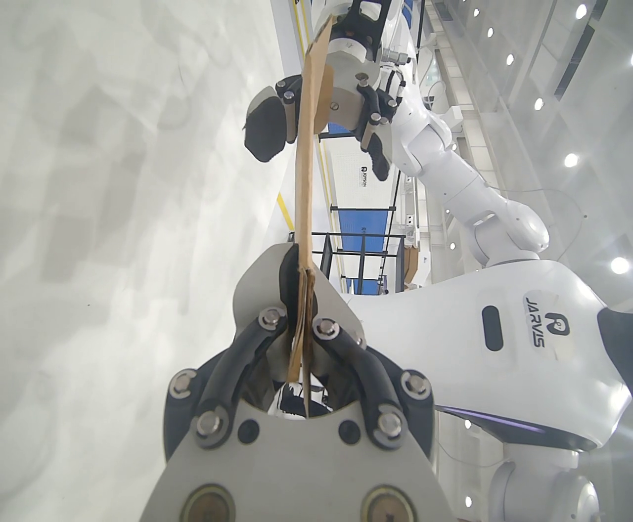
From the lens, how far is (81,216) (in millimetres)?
161

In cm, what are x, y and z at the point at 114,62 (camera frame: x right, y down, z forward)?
(-14.7, -15.9, 16.9)

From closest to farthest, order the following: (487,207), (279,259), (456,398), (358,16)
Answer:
(279,259)
(358,16)
(456,398)
(487,207)

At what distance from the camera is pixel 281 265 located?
116 millimetres

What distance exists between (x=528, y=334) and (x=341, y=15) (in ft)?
1.460

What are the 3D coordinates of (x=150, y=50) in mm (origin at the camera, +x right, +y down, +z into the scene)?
(-138, -193, 197)

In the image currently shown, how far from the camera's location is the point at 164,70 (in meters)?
0.216

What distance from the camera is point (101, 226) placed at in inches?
6.91

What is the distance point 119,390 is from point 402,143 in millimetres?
515

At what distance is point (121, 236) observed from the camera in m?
0.193

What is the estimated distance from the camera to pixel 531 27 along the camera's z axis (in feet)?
11.164

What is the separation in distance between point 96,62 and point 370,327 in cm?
51.0

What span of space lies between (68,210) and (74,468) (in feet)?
0.623

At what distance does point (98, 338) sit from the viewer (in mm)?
178

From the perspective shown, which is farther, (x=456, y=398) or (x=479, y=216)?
(x=479, y=216)

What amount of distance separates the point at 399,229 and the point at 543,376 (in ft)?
14.508

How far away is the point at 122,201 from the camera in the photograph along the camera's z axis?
0.626 feet

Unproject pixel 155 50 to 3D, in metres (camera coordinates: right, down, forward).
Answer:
(-0.136, -0.197, 0.201)

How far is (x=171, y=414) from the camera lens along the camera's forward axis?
0.065m

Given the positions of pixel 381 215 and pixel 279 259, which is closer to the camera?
pixel 279 259

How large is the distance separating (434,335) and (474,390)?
96 millimetres

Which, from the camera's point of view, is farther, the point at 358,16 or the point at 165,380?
the point at 165,380

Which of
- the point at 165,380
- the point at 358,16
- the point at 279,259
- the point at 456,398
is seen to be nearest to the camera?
the point at 279,259
